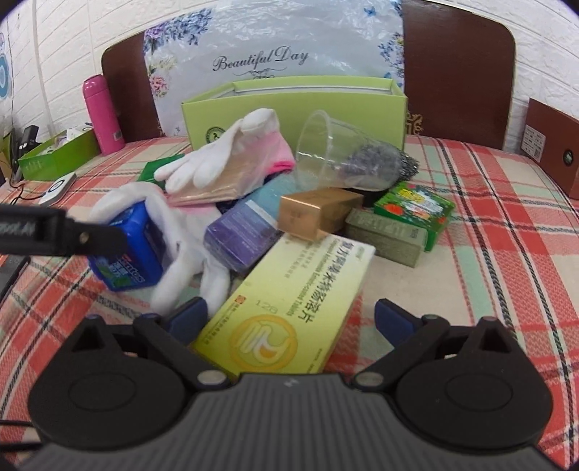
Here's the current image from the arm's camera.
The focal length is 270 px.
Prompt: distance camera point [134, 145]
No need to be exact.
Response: Approx. 0.49 metres

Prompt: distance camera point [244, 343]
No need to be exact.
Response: Approx. 0.11 metres

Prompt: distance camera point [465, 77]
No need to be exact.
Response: Approx. 0.32 metres

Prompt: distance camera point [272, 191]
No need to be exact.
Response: Approx. 0.22 metres

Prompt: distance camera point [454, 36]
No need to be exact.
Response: Approx. 0.28 metres

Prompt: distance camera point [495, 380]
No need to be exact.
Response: Approx. 0.04 metres

